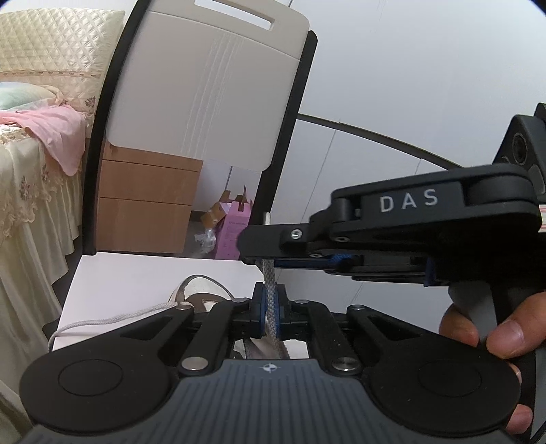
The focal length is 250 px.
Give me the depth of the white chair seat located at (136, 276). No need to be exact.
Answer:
The camera is 0.36 metres from the white chair seat located at (136, 276).
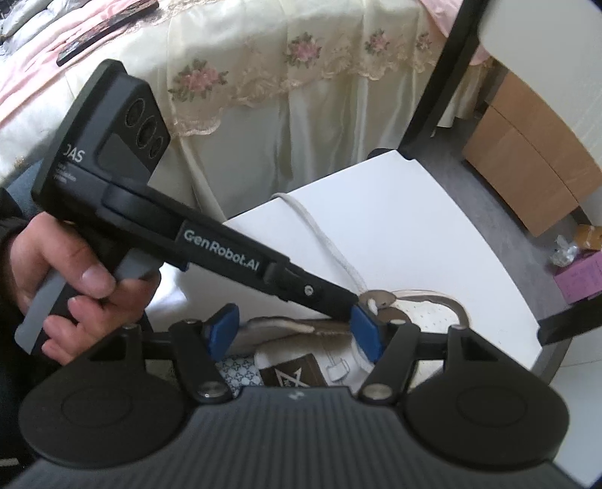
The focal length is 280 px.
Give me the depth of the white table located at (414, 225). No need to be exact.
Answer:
The camera is 0.30 metres from the white table located at (414, 225).
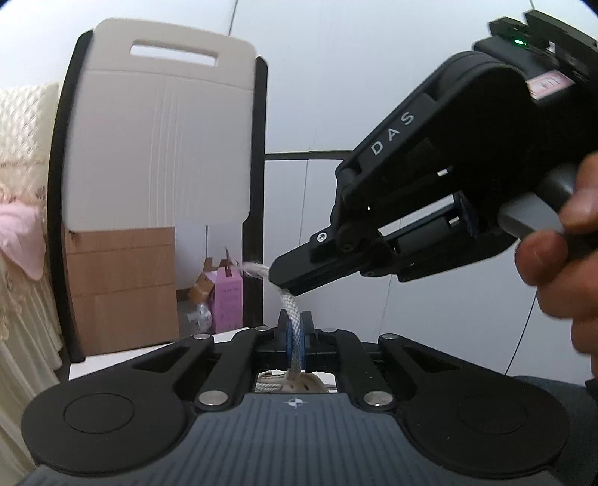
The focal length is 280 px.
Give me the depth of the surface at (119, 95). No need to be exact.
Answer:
The camera is 0.29 metres from the surface at (119, 95).
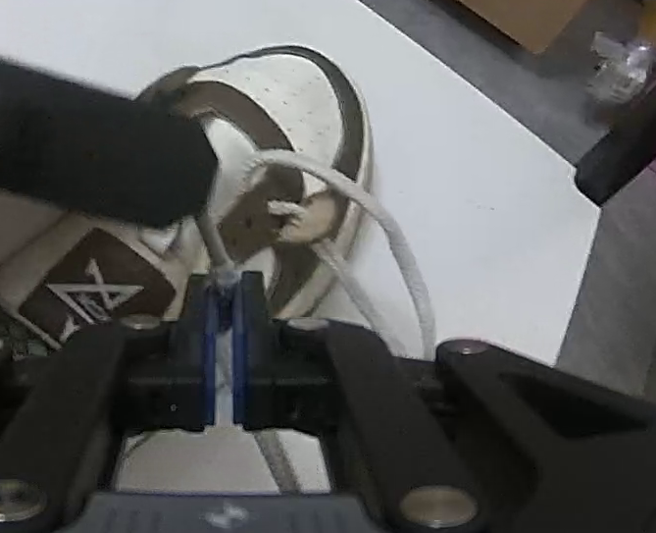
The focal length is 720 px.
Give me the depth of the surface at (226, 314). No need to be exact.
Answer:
The camera is 0.12 metres from the surface at (226, 314).
